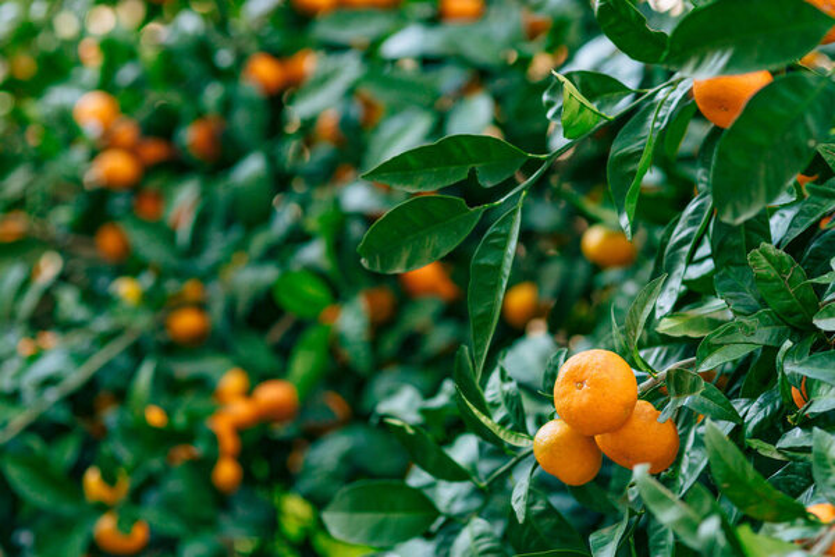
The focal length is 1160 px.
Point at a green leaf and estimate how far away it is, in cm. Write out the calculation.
Position in the image: (450, 163)
Endpoints: (363, 176), (529, 155)
Size in the image = √((529 - 363)² + (176 - 155)²) = 167 px
True size ≈ 9.6 cm
Depth = focal length × true size / size in the image = 1160 × 9.6 / 167 = 66.7 cm
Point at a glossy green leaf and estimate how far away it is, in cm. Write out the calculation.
Position in the image: (491, 280)
Endpoints: (476, 375), (519, 201)
Size in the image = √((519 - 476)² + (375 - 201)²) = 179 px
True size ≈ 10.2 cm
Depth = focal length × true size / size in the image = 1160 × 10.2 / 179 = 66.1 cm
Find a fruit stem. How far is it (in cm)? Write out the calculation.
Position in the image: (663, 375)
Endpoints: (638, 391), (695, 358)
Size in the image = √((695 - 638)² + (391 - 358)²) = 66 px
True size ≈ 3.7 cm
Depth = focal length × true size / size in the image = 1160 × 3.7 / 66 = 65.0 cm
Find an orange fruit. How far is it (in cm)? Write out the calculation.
Position in the image: (594, 391)
Endpoints: (582, 433), (608, 351)
Size in the image = √((608 - 582)² + (433 - 351)²) = 86 px
True size ≈ 4.5 cm
Depth = focal length × true size / size in the image = 1160 × 4.5 / 86 = 60.7 cm
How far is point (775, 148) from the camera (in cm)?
53.7
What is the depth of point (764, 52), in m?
0.542
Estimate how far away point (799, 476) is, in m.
0.595
